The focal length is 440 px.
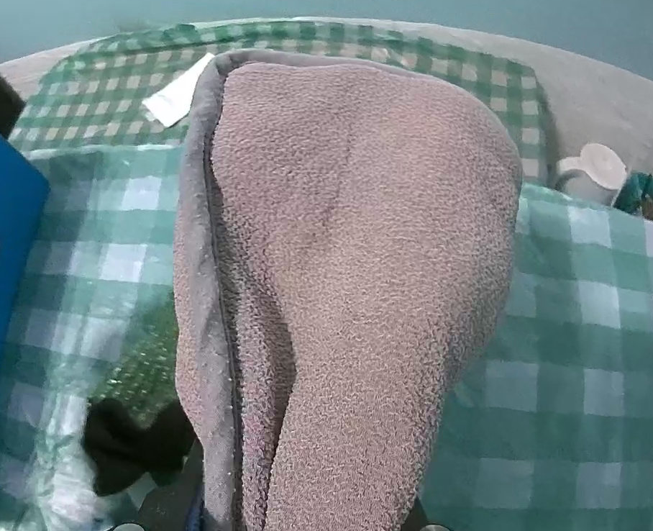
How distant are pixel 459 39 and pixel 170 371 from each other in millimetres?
844

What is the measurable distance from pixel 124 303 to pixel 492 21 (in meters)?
0.829

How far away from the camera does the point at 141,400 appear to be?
25.5cm

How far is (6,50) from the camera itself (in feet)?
2.993

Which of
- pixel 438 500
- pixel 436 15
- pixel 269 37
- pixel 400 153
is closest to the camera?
pixel 400 153

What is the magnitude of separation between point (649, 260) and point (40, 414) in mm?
476

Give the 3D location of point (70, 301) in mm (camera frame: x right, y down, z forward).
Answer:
(-196, 22, 301)

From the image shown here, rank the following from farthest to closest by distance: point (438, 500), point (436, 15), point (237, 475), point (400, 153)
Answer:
point (436, 15) > point (438, 500) > point (400, 153) > point (237, 475)

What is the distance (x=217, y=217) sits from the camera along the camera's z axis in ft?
0.358

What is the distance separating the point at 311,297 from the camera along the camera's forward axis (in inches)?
4.00

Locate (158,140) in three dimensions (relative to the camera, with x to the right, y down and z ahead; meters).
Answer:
(-0.321, -0.256, 0.813)

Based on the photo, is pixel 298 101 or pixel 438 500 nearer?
pixel 298 101

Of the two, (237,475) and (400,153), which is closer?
(237,475)

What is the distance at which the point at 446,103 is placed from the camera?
115mm

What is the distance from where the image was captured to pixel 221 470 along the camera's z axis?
0.087 meters

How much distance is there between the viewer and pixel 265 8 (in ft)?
2.699

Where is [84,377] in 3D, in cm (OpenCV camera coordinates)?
(-17.2, 7.5, 27.5)

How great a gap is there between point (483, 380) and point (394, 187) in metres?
0.191

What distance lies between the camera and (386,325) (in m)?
0.092

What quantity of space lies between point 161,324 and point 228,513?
21.0 cm

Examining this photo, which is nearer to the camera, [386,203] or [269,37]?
[386,203]

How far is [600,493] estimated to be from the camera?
0.716 ft

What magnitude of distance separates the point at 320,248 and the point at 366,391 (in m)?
0.036
